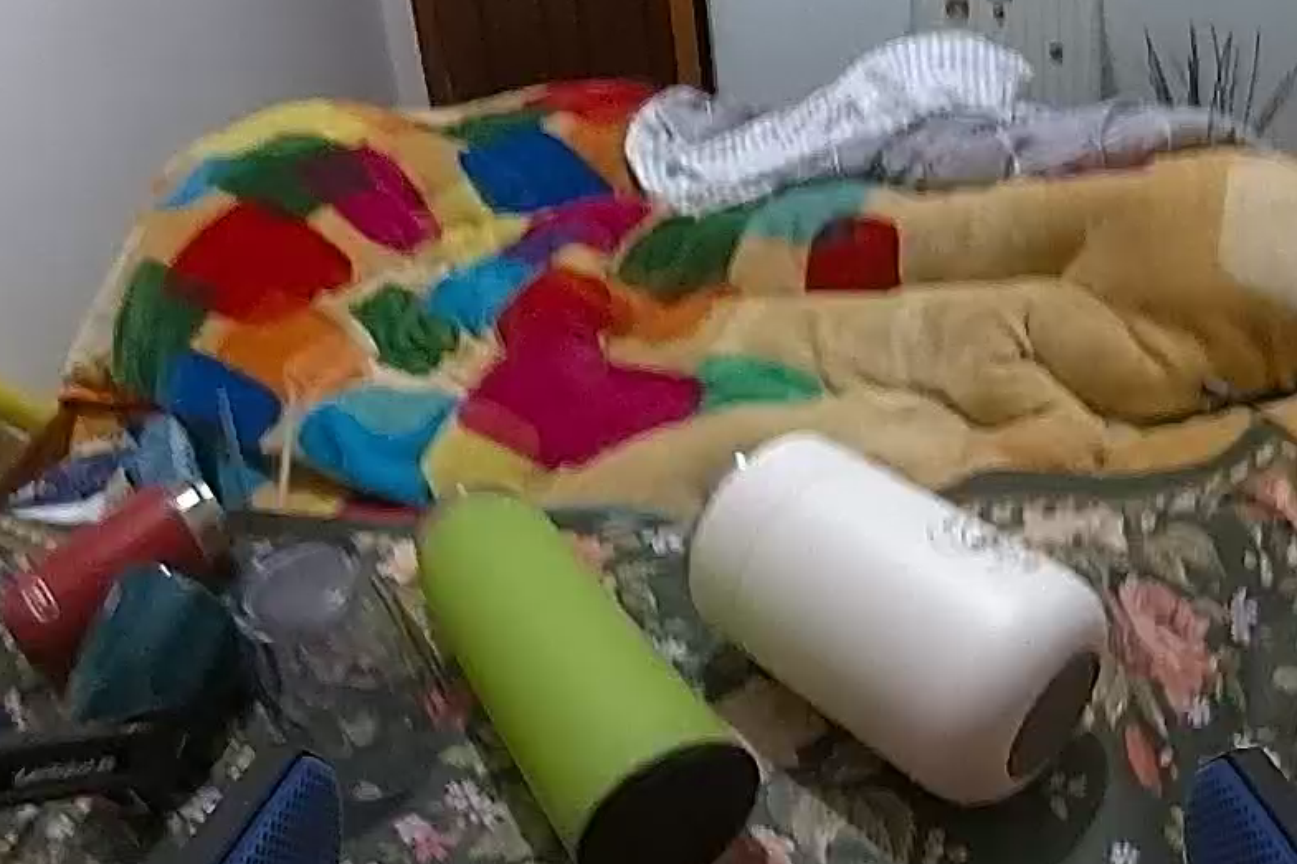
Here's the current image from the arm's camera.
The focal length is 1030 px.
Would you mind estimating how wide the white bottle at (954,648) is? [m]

Around 0.079 m, I'd say.

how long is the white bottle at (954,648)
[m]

I'd say 0.146 m.

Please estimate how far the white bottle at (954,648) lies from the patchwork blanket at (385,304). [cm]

Close to 72.2 cm.

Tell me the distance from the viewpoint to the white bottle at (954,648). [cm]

Around 29.1 cm.

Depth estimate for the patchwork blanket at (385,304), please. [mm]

Looks like 867 mm.

